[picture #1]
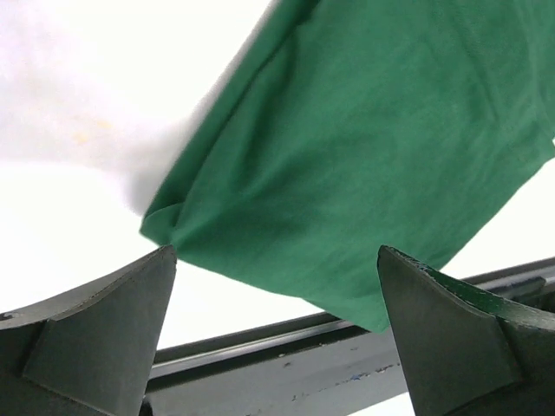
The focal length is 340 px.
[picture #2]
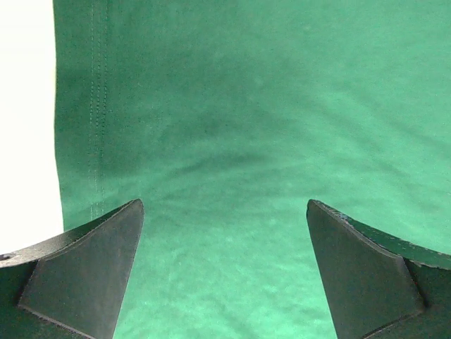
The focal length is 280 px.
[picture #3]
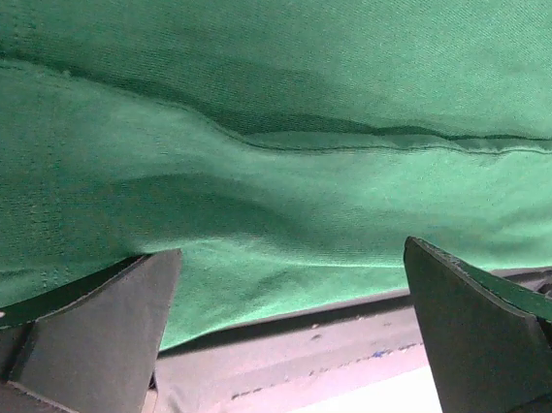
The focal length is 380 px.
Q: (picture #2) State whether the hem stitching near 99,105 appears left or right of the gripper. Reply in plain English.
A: Relative to my fingers, the hem stitching near 99,105 is on my left.
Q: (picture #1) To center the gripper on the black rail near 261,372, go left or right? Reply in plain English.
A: With respect to the fingers, the black rail near 261,372 is located on the left.
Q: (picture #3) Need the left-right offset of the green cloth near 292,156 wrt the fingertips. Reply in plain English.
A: To line the gripper up with the green cloth near 292,156, it needs to move 0.2 cm to the right.
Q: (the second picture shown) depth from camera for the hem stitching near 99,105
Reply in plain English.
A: Looking through the camera, the hem stitching near 99,105 is about 15.1 cm away.
